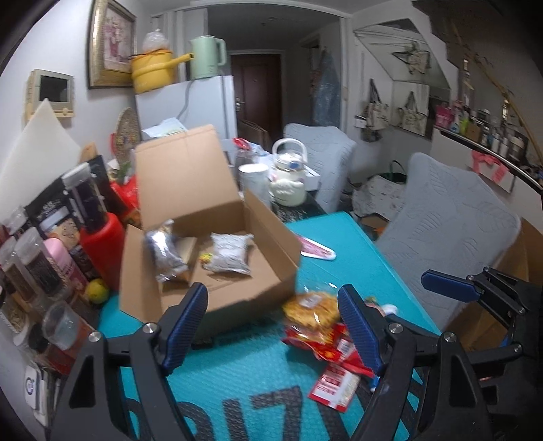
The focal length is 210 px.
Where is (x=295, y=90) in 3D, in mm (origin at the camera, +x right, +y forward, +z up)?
(408, 2865, 2280)

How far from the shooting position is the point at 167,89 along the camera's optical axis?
2.459 ft

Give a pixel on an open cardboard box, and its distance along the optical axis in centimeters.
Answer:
(217, 292), 36.1 centimeters

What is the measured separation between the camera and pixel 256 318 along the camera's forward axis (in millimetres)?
311

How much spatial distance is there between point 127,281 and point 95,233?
0.129 m

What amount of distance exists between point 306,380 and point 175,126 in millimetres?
887

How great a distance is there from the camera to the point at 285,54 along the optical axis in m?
2.740

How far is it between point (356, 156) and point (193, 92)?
5.509ft

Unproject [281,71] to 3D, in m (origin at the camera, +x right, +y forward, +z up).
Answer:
(0.202, 2.962, 2.836)

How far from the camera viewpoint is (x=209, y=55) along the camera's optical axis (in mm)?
714

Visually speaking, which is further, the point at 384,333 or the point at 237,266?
the point at 237,266

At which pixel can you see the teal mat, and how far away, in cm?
[238,390], 22.0 cm

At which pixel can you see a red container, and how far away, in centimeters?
(102, 244), 28.5 centimeters

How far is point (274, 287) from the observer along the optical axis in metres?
0.275

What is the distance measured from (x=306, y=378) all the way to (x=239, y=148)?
2.527 ft

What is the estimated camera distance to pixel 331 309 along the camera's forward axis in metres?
0.279

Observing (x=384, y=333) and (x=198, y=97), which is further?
(x=198, y=97)

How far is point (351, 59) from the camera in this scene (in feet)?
4.286

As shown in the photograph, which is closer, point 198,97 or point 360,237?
point 360,237

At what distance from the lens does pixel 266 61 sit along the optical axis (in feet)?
9.298
